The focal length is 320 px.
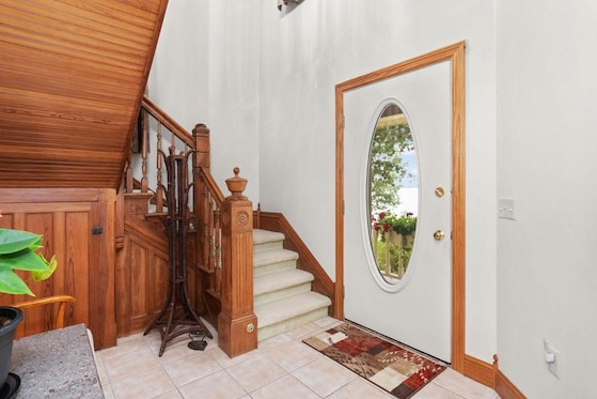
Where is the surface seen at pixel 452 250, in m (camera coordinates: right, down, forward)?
(1.00, 0.33, 2.18)

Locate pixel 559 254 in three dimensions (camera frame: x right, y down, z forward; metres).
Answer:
(1.17, 0.24, 1.53)

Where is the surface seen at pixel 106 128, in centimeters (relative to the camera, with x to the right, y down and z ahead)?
(-113, -41, 185)

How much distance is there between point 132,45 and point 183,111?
212cm

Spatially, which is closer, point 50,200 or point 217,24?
point 50,200

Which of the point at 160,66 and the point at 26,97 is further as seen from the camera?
the point at 160,66

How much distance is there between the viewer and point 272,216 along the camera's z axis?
3.65m

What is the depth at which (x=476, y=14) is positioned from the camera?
6.67ft

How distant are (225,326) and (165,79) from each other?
2.63 meters

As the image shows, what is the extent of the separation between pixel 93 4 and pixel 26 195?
1403mm

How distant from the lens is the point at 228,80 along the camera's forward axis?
3.85 meters

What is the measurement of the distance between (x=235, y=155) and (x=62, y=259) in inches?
84.7

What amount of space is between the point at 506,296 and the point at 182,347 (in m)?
2.19

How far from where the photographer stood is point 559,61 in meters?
1.52

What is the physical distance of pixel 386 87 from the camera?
2537 mm

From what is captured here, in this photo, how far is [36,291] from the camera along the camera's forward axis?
7.00ft

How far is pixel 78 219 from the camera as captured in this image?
7.33 ft

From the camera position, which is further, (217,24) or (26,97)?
(217,24)

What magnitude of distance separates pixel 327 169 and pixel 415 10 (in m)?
1.40

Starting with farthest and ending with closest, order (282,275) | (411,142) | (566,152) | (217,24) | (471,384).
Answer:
(217,24) → (282,275) → (411,142) → (471,384) → (566,152)

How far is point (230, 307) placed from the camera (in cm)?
233

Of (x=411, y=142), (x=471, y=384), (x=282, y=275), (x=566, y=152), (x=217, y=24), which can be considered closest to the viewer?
(x=566, y=152)

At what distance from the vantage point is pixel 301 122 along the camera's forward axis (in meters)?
3.31
